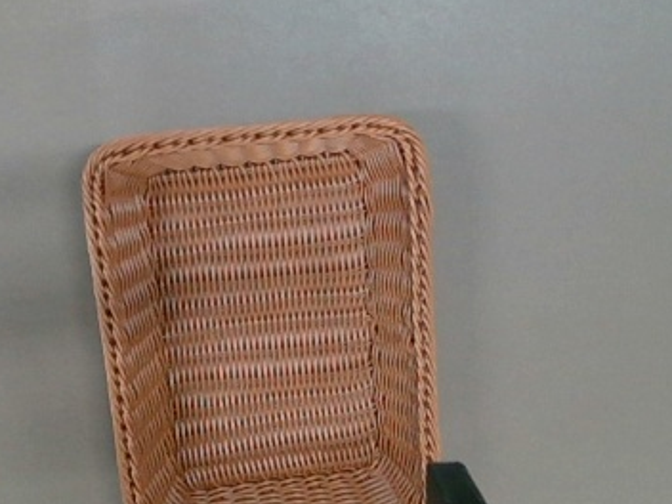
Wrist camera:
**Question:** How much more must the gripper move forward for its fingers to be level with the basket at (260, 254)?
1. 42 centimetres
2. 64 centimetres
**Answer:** 1

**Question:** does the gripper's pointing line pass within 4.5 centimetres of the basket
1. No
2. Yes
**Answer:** 2

